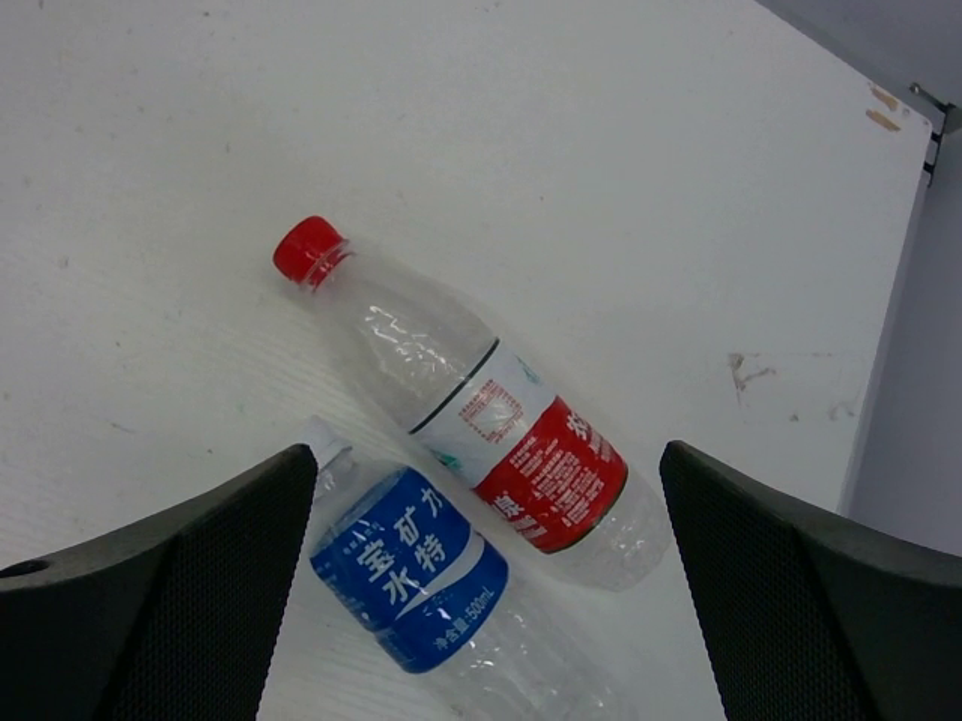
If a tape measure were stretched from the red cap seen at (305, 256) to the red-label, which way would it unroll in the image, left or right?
Right
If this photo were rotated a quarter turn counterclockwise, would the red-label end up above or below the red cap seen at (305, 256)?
Above
